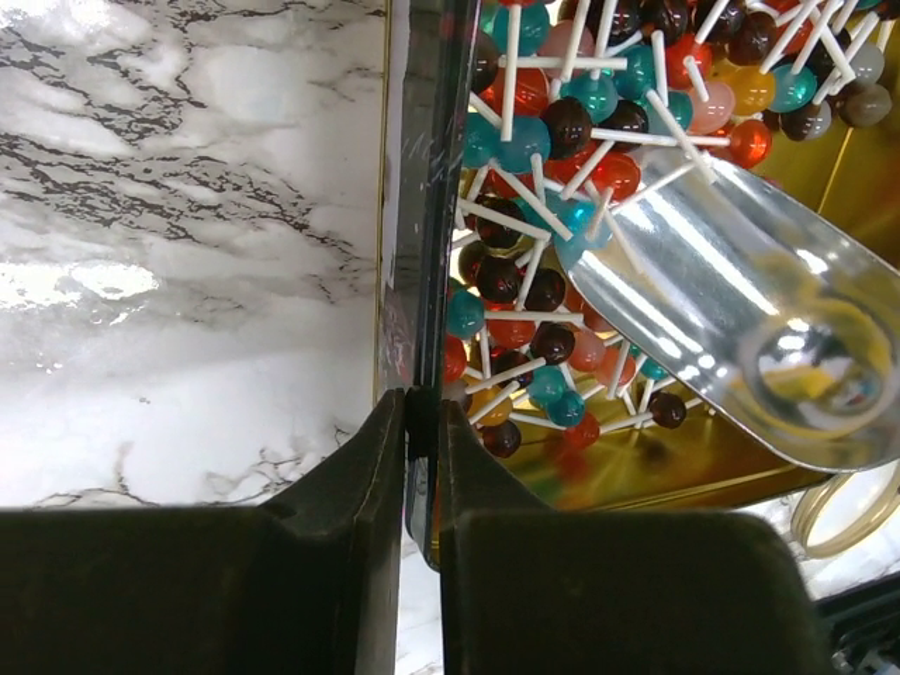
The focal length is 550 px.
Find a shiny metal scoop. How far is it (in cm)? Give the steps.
Location: (751, 298)
Opposite edges: (698, 394), (826, 221)
Apparent size = √((826 - 698)² + (394 - 221)²) = 215 px
Actual size ≈ 5.8 cm
Distance = focal length · actual size / apparent size = 550 · 5.8 / 215 = 14.8 cm
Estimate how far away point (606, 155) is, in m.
0.150
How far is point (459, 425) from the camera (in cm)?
11.9
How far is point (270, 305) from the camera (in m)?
0.157
